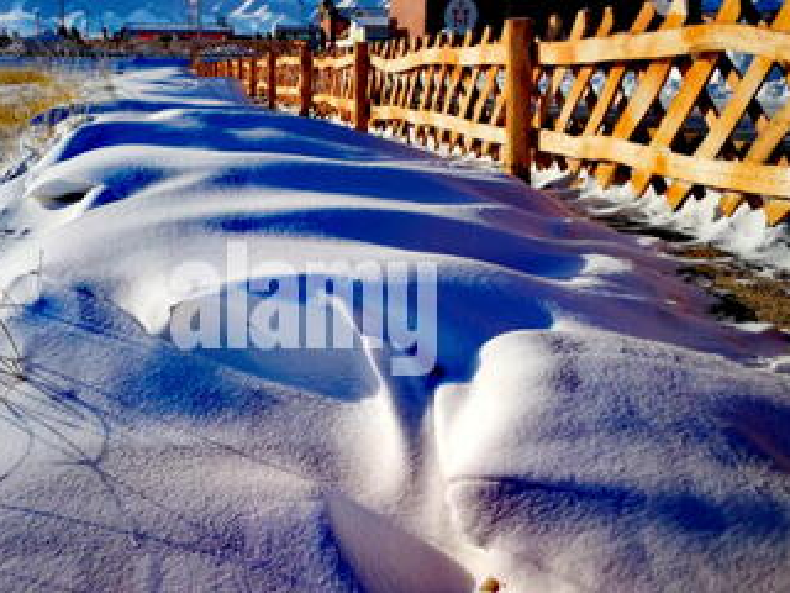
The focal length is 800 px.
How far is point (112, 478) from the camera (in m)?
2.165
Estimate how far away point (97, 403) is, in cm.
239.0
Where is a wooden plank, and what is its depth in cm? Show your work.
Location: (640, 100)
Edge pixels: (601, 186), (680, 13)
Size in the image = √((680 - 601)² + (186 - 13)²) = 190 px
True size ≈ 111.4 cm
Depth = focal length × true size / size in the image = 800 × 111.4 / 190 = 469.1 cm
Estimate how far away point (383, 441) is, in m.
2.287
